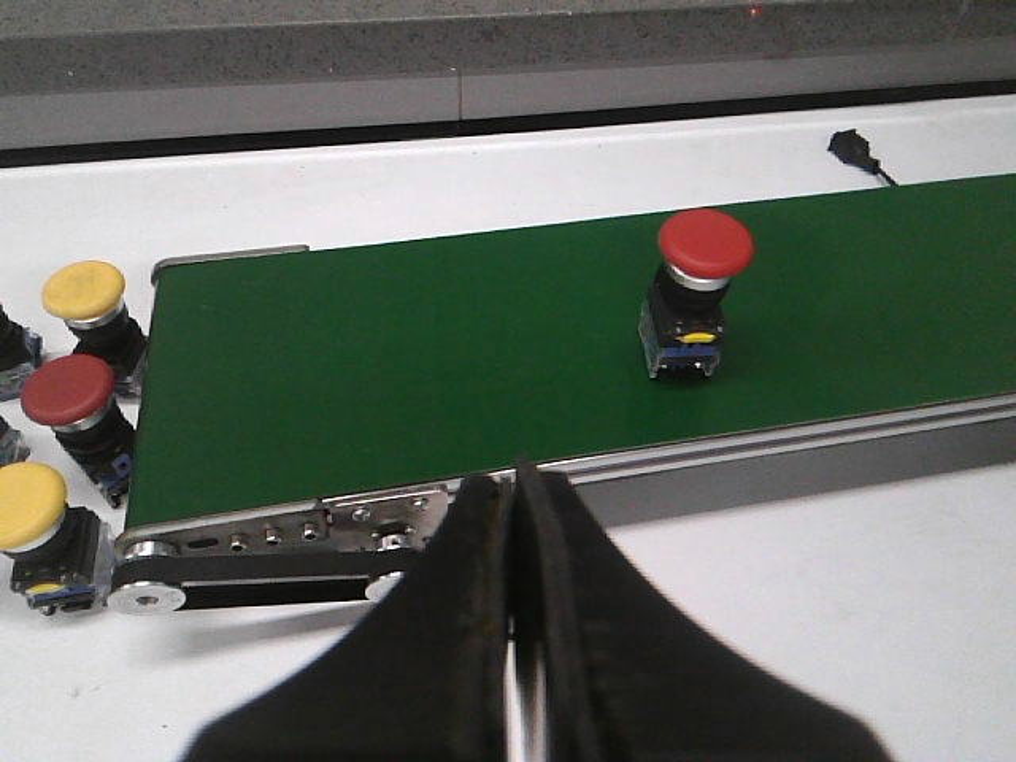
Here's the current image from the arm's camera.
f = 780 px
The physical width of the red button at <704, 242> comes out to 1.4 inches.
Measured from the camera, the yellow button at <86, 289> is 15.1 inches away.
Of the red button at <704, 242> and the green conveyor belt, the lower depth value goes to the red button.
